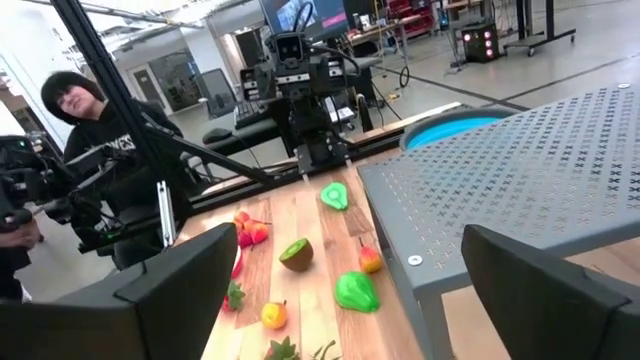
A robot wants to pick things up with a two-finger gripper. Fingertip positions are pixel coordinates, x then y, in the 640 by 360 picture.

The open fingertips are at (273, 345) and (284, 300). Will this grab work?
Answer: Yes

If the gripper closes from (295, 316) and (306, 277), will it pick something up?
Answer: No

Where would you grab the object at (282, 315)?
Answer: [[249, 327], [305, 314]]

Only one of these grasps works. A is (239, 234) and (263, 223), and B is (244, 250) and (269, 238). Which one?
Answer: A

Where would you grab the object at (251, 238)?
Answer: [[237, 236], [267, 223]]

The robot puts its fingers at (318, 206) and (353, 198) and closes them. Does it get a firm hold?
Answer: Yes

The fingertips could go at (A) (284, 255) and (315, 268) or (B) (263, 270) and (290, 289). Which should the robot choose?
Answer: A

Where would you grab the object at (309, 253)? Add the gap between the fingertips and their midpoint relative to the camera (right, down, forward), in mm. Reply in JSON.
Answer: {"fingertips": [[277, 272], [320, 252]], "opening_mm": 70, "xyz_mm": [-33, 119, 485]}

